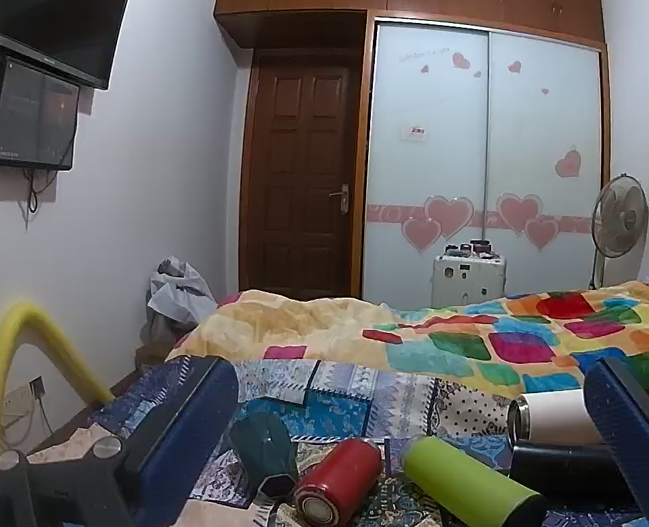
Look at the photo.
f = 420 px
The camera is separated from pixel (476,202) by 2.3m.
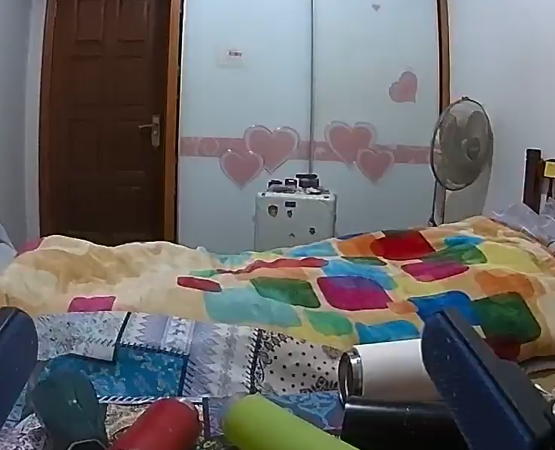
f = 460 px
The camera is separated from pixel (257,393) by 0.7m.
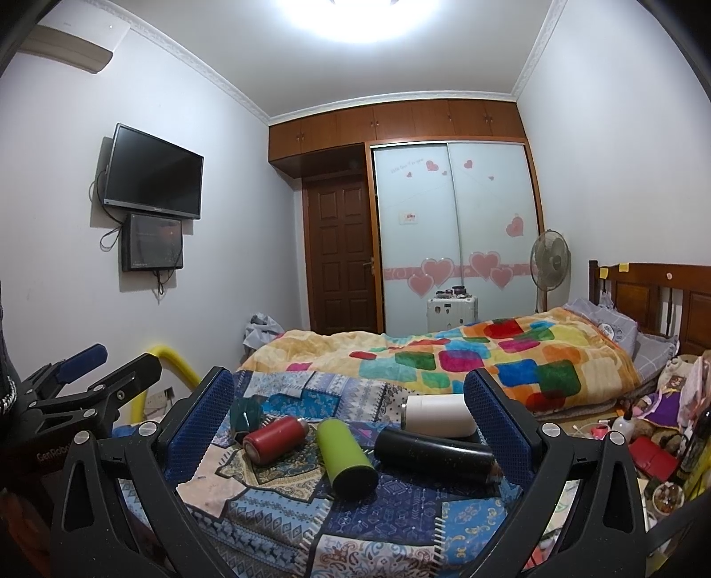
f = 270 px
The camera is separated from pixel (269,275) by 2.6m.
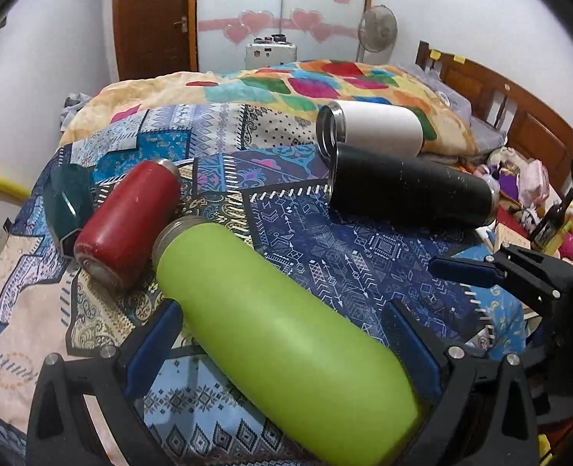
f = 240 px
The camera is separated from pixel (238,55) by 1.6m.
